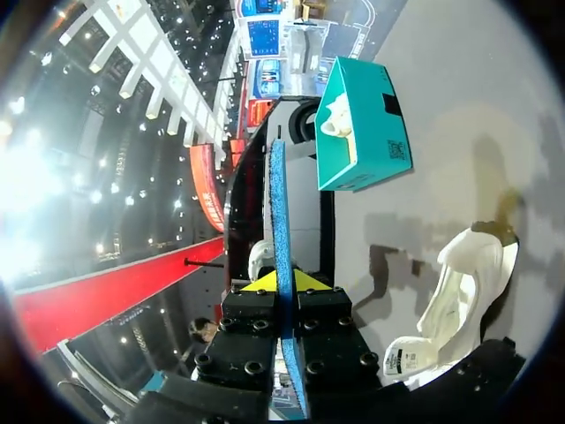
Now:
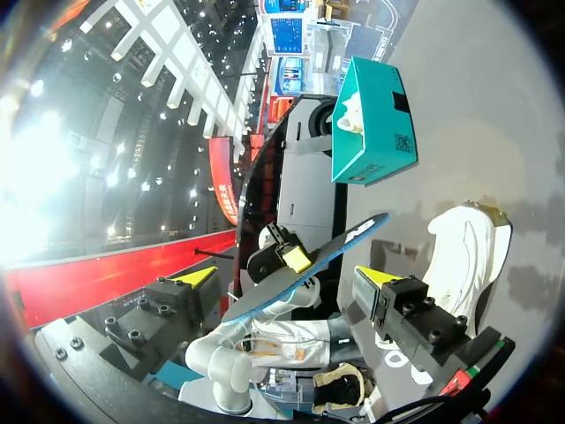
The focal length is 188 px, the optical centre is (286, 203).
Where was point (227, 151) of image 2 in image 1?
[208, 159]
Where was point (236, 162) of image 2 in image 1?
[218, 169]
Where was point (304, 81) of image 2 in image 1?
[282, 83]
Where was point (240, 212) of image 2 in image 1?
[226, 220]
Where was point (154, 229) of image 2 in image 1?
[142, 243]
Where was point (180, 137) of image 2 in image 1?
[161, 147]
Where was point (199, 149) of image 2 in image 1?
[181, 159]
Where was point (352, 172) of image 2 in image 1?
[341, 181]
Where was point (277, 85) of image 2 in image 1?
[255, 88]
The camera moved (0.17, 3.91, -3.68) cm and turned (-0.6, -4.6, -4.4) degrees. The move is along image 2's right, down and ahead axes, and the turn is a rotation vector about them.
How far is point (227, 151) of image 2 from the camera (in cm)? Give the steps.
Same point in image 1: (208, 159)
Lens distortion: too large to triangulate
Estimated depth: about 623.7 cm
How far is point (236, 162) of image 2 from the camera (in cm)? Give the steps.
Same point in image 1: (218, 169)
Lens distortion: small
Corrected for the turn = (218, 169) rotated by (0.6, 4.6, 4.4) degrees = (237, 163)
Shift in x = 237 - 236 = 1 px, too small to triangulate
Estimated depth: about 644.3 cm
